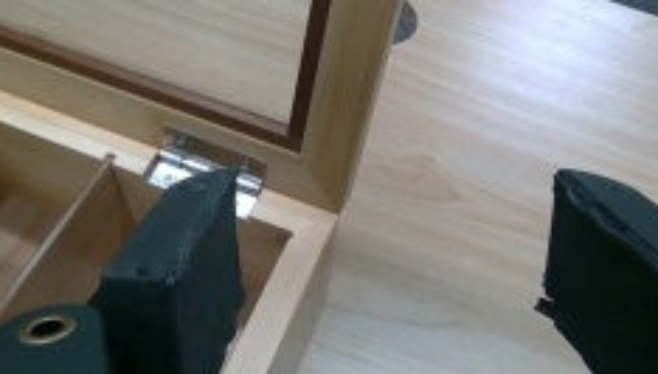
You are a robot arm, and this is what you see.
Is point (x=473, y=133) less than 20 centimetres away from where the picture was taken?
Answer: no
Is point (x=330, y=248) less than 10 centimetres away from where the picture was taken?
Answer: no
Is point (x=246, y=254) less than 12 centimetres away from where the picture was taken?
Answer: no
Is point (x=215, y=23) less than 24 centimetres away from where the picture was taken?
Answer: no
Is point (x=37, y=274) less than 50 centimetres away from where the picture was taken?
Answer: yes
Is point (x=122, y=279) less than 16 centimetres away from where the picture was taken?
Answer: yes
